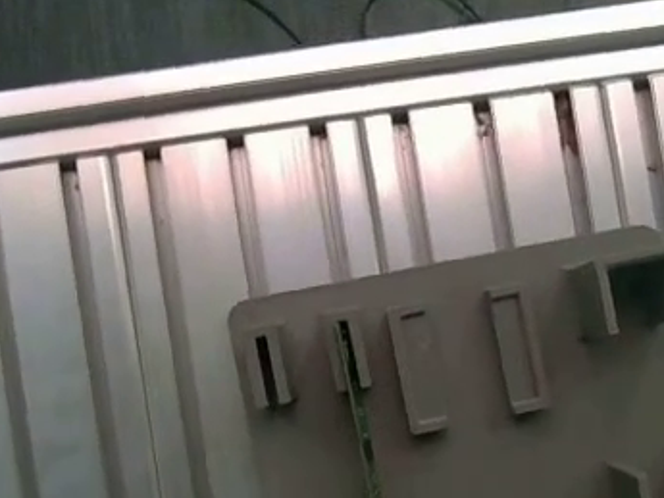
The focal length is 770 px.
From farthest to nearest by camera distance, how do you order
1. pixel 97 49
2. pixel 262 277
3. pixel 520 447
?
pixel 97 49
pixel 262 277
pixel 520 447

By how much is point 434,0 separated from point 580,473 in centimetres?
104.3

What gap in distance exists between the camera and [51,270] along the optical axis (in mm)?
370

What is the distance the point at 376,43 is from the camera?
377mm

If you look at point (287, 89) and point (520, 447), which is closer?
point (520, 447)

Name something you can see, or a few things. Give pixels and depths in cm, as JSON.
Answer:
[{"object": "fixture plate", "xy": [545, 475], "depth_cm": 34.0}]

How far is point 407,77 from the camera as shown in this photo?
0.379m

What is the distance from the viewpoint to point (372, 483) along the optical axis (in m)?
0.331

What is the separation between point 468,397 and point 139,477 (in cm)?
15.9

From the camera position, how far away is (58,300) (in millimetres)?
368

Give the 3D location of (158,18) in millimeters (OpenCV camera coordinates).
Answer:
(-271, -361, 1270)

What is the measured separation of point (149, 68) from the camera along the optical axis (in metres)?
1.256

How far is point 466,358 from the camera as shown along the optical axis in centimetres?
34.7

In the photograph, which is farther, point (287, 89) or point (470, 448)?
point (287, 89)

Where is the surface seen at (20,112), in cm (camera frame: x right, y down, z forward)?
(-14.5, -6.3, 37.6)

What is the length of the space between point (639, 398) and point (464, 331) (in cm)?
8.9

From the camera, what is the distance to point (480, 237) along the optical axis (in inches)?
14.31

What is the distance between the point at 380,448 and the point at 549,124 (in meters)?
0.176
